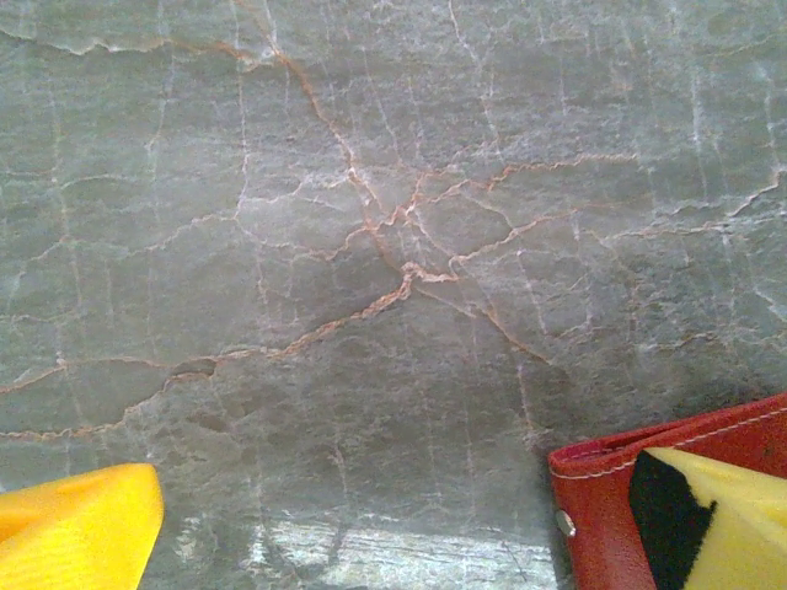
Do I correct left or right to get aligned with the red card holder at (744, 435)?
right
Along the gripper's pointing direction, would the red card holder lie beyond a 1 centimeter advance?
yes
